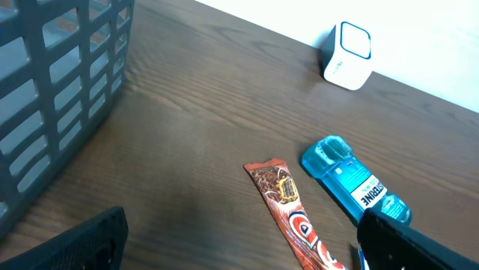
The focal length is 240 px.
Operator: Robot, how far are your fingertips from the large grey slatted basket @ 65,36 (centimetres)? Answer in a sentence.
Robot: The distance separating the large grey slatted basket @ 65,36 from the fingertips is 13.2 centimetres.
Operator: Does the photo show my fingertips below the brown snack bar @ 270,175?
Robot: Yes.
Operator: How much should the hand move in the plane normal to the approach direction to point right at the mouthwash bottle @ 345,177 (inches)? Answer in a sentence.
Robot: The in-plane displacement from the gripper axis to the mouthwash bottle @ 345,177 amounts to 4.9 inches right and 3.8 inches down.
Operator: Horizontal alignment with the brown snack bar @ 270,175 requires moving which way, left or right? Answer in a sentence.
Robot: To grasp the brown snack bar @ 270,175, the jaws have to slide right.
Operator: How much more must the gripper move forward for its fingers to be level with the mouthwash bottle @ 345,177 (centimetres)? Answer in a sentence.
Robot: In the pointing direction, the distance still to close between the jaws and the mouthwash bottle @ 345,177 is 16.4 centimetres.
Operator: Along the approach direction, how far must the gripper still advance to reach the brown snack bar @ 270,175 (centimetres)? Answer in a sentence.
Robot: Moving straight along its axis, the tool tip reaches the level of the brown snack bar @ 270,175 after 15.0 centimetres.
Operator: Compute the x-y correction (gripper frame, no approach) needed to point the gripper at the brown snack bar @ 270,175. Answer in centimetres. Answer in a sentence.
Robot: The alignment correction needed for the brown snack bar @ 270,175 in the end effector's frame is 3.3 centimetres right and 8.4 centimetres down.
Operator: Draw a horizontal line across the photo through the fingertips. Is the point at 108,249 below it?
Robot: Yes.
